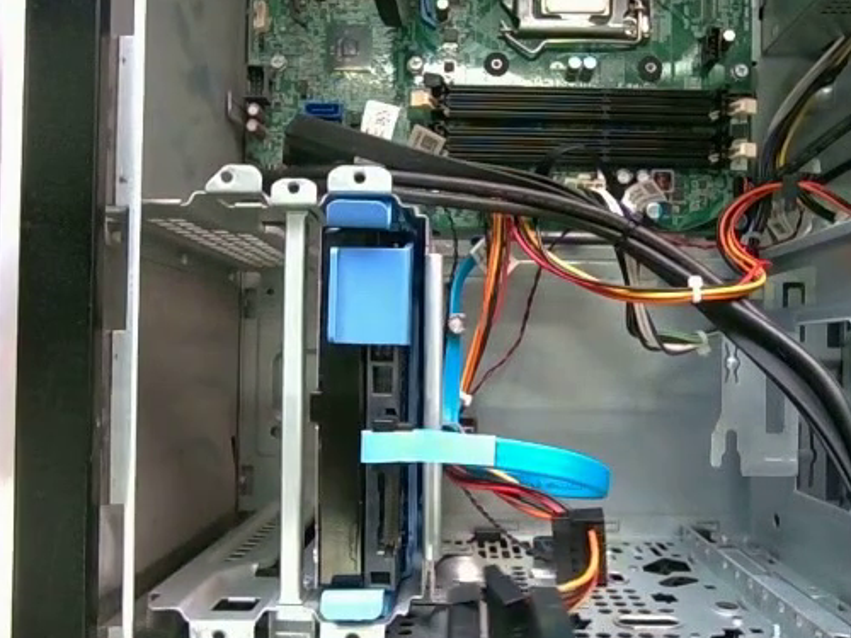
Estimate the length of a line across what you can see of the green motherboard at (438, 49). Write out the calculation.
Real span ≈ 24.7 cm
Endpoints: (249, 49), (753, 49)
Span in pixels = 753 − 249 = 504 px
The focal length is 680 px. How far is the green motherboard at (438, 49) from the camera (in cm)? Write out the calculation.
Depth = focal length × real span ÷ span in pixels = 680 × 24.7 ÷ 504 = 33.3 cm
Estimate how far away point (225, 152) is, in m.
0.30
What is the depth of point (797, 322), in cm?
28.4
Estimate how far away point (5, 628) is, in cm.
16.3
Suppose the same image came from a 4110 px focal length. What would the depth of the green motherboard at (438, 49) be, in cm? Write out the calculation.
Depth = focal length × real span ÷ span in pixels = 4110 × 24.7 ÷ 504 = 201.4 cm
